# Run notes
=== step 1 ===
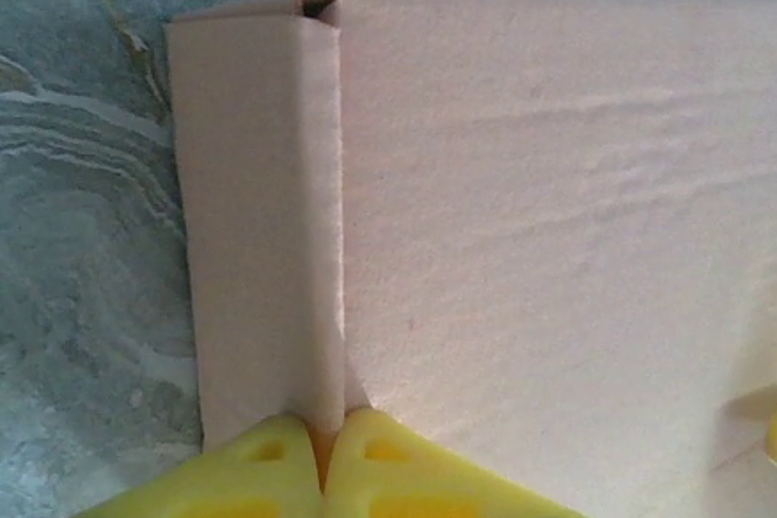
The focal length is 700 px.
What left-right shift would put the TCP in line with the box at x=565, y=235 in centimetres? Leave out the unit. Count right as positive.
4.0
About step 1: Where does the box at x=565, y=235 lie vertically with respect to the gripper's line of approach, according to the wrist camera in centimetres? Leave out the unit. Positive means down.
-1.8
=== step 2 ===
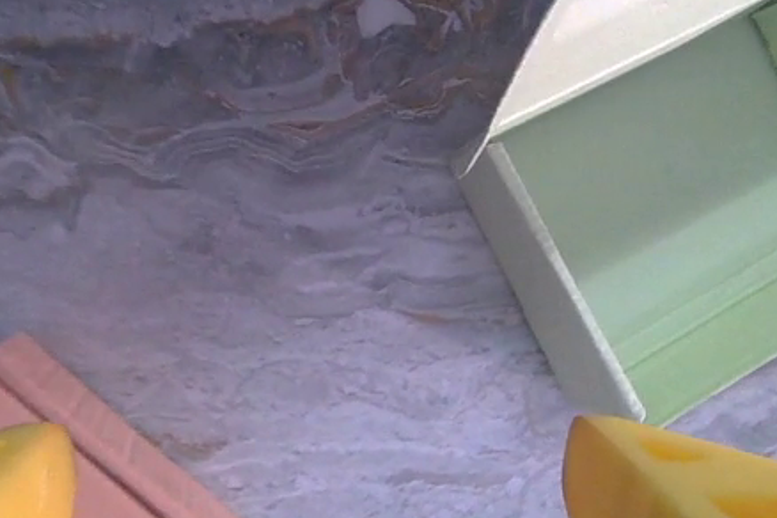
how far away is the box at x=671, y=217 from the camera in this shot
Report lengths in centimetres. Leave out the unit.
26.9
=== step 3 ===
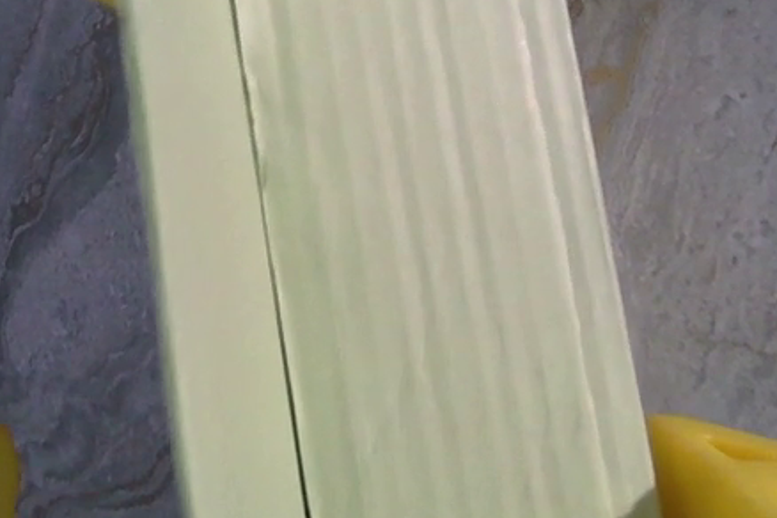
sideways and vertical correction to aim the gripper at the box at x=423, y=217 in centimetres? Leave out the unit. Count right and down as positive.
[1.1, -3.8]
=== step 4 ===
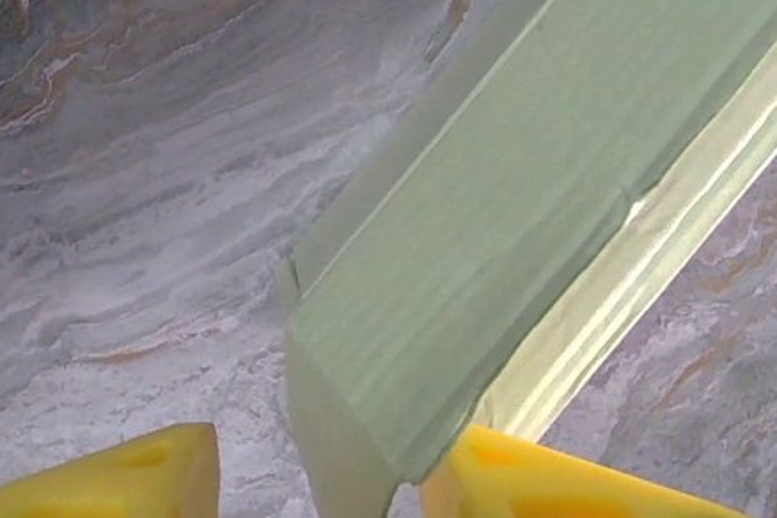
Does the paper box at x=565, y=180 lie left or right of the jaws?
right
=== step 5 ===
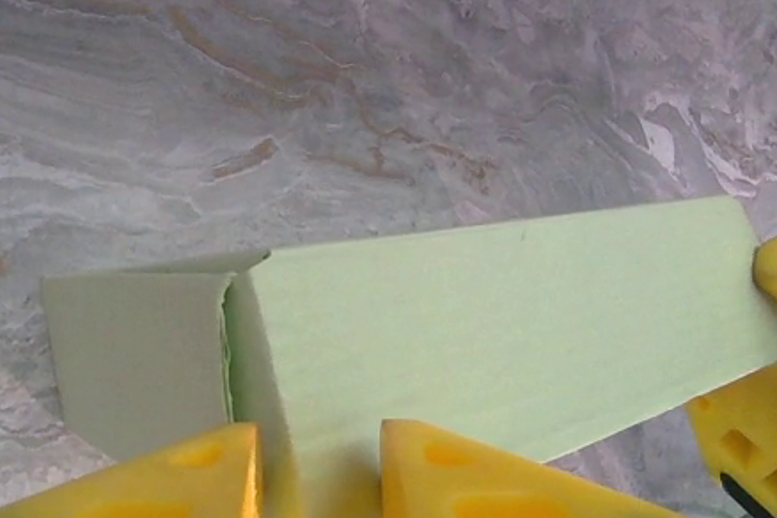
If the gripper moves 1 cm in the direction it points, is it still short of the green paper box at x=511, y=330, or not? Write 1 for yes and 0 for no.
1
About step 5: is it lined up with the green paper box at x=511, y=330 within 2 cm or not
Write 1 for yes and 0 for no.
0
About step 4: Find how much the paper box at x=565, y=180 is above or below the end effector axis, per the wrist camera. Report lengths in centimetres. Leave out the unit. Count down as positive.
-3.7
